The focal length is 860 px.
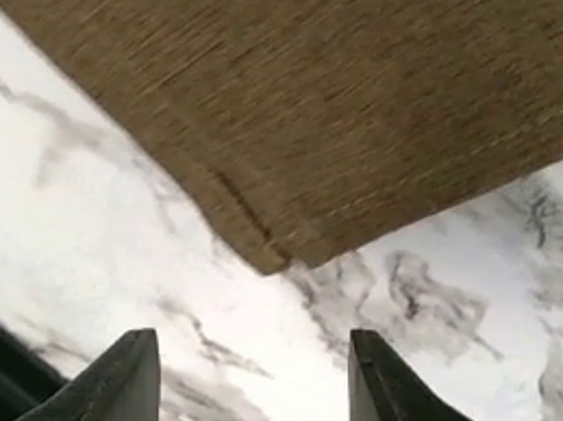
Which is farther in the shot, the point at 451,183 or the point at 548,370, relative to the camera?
the point at 548,370

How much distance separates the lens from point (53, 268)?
8.86 inches

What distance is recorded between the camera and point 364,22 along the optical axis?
5.75 inches

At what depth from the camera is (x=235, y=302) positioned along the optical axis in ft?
0.687

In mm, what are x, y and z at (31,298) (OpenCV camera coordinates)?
(-70, 25, 238)

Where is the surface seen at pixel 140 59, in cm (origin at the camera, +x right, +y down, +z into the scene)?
(-2.7, -2.9, 16.6)

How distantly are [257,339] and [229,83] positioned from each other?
7.9 cm

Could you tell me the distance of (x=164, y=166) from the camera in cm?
18.5

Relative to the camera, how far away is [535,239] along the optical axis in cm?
16.7

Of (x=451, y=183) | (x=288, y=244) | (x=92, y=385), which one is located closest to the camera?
(x=92, y=385)

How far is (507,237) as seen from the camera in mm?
169

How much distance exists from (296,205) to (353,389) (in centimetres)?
5.2

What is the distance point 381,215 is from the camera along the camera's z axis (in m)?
0.172

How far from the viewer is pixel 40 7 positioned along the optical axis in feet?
0.544

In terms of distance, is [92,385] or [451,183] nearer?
[92,385]

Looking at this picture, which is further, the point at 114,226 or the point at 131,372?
the point at 114,226

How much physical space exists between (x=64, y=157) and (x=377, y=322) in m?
0.081

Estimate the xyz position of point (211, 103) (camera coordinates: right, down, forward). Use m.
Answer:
(-0.014, -0.021, 0.167)

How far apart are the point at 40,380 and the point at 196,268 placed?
93 mm

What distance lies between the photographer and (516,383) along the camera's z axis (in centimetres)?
19.6

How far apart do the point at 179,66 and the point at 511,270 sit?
0.257ft

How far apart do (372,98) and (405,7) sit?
1.9 centimetres

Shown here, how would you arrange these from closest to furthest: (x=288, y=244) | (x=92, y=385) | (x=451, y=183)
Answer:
(x=92, y=385), (x=451, y=183), (x=288, y=244)
